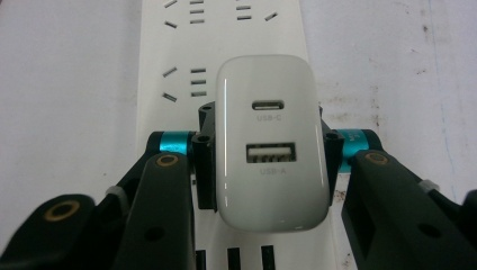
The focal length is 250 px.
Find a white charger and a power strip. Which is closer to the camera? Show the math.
White charger: at (272, 178), depth ≈ 7.5 cm
Power strip: at (197, 32), depth ≈ 12.8 cm
Compare the depths: 7.5 < 12.8
Closer: white charger
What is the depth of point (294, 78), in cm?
8.4
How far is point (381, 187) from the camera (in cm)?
6.2
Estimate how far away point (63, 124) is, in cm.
14.8
